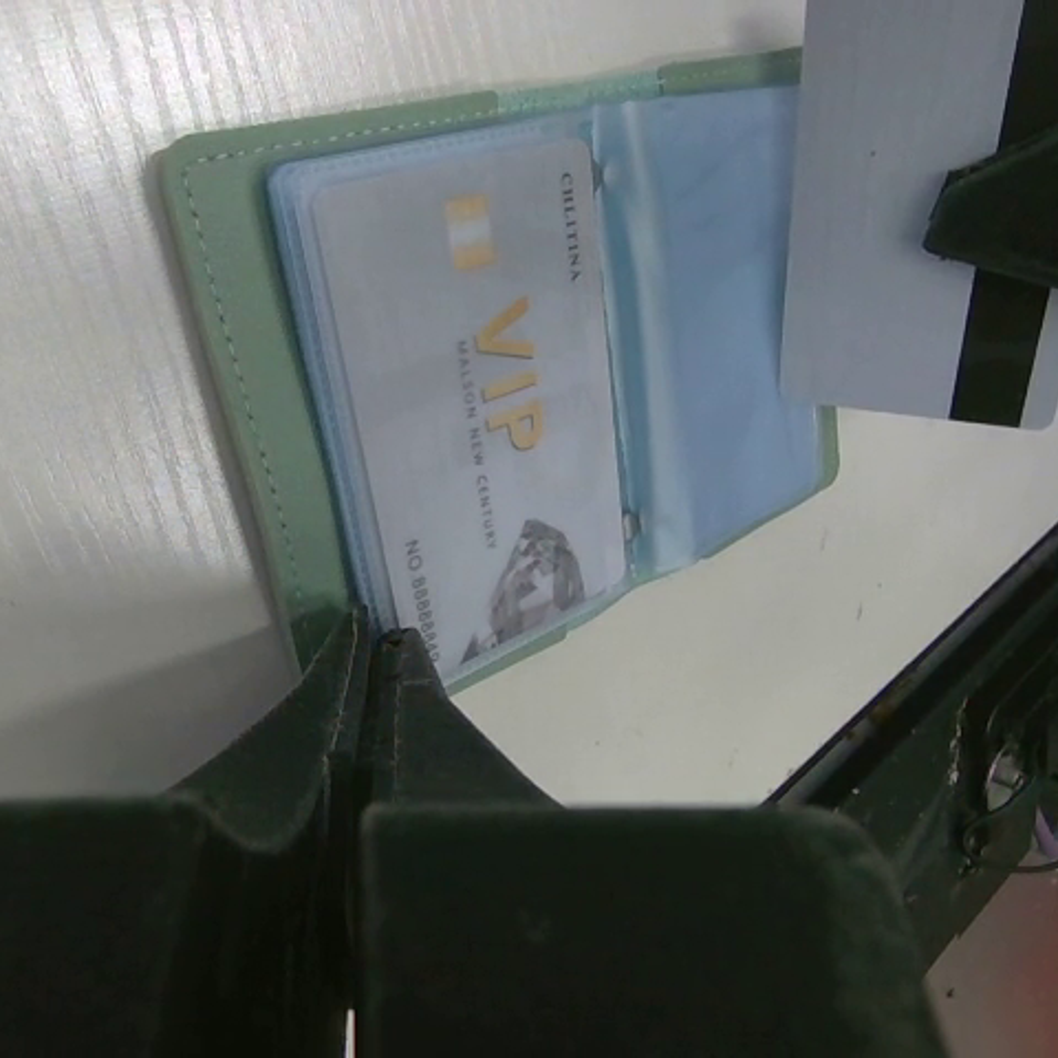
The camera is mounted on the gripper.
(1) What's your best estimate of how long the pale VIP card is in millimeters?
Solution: 85mm
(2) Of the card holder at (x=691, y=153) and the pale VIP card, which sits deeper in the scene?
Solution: the card holder
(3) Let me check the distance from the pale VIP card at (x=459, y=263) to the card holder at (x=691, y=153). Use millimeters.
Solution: 62mm
